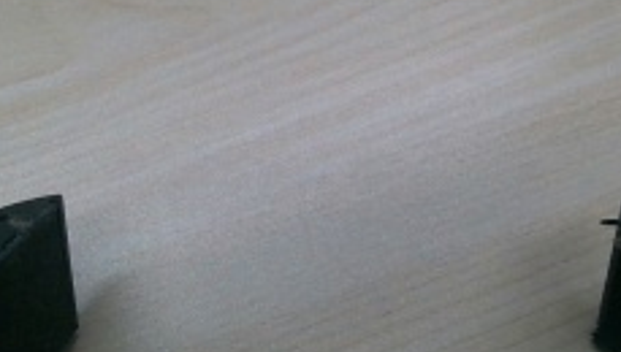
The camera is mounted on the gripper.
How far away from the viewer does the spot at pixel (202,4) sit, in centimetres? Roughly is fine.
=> The spot at pixel (202,4) sits about 14 centimetres away.
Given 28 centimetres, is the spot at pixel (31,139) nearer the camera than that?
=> Yes
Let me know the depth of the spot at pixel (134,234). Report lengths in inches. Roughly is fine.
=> The depth is 4 inches.
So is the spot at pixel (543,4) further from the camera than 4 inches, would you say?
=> Yes
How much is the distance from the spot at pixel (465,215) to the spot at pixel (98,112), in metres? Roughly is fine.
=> They're about 0.08 metres apart.
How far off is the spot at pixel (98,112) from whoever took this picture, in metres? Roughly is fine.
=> It's 0.12 metres away.
